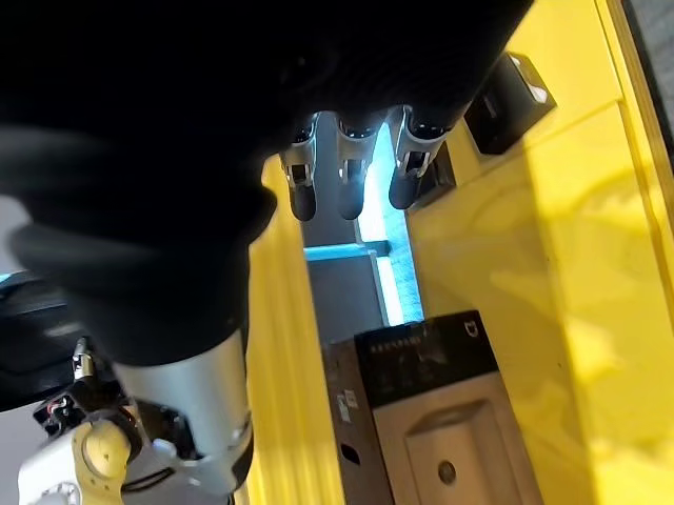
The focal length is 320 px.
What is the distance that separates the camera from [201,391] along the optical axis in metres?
0.098

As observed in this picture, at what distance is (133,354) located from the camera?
0.085m

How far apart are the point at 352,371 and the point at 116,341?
45.0 cm

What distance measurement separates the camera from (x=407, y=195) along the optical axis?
0.539 ft

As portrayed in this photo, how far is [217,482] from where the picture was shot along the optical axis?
0.396 ft

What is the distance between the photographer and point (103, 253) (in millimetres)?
62

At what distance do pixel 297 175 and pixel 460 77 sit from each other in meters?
0.093

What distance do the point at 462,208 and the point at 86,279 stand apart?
2.175ft

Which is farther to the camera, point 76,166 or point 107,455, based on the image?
point 107,455

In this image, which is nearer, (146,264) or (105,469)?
(146,264)

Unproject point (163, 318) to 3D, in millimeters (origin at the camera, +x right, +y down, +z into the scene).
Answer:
(-41, 13, 79)

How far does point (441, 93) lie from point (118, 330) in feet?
0.305

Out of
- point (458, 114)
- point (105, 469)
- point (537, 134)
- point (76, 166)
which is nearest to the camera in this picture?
point (76, 166)

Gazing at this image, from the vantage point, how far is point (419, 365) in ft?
1.674

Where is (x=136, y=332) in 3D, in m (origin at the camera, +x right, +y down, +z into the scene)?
(-0.048, 0.017, 0.080)

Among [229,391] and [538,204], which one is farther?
[538,204]

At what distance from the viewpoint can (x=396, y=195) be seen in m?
0.167

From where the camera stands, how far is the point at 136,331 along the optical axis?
3.13 inches

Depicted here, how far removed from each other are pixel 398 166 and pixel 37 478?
1.248ft

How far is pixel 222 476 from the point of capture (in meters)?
0.120

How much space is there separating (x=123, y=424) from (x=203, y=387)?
30.0 centimetres

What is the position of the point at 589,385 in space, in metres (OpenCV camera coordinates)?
(0.393, 0.182, 0.480)

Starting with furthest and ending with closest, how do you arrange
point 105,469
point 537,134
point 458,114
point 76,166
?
point 537,134, point 105,469, point 458,114, point 76,166
